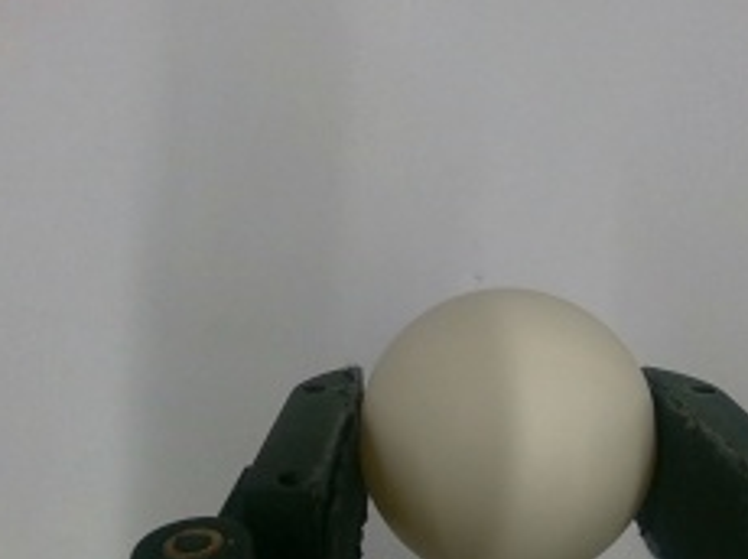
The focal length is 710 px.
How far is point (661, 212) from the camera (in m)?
0.22
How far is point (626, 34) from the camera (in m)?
0.23
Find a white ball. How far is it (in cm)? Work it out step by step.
Pixel: (508, 411)
Edges: (362, 437), (652, 437)
Size in the image = 652 − 362 = 290 px
Physical size ≈ 3.3 cm
Depth = focal length × physical size / size in the image = 710 × 3.3 / 290 = 8.1 cm
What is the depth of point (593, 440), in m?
0.07
